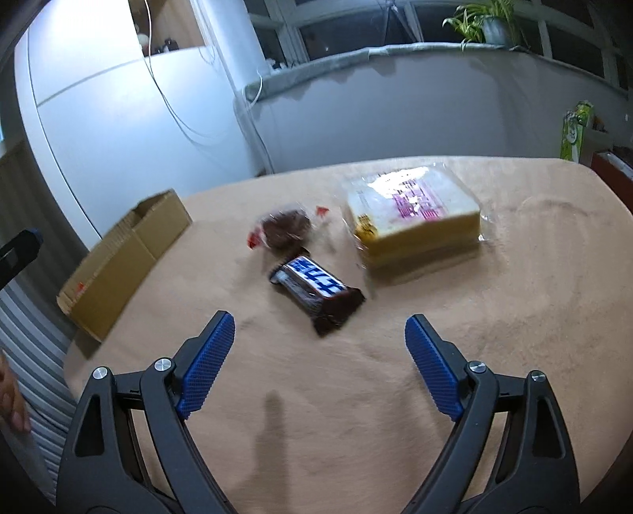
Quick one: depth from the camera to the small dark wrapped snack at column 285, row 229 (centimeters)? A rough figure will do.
22 centimeters.
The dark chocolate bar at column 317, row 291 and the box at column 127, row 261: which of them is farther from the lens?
The box.
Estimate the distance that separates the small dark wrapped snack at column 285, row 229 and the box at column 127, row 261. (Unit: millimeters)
224 millimeters.
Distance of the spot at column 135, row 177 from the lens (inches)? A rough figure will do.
16 inches.
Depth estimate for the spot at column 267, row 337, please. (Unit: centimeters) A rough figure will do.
16 centimeters.
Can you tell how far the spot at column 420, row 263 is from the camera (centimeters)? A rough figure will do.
17 centimeters.
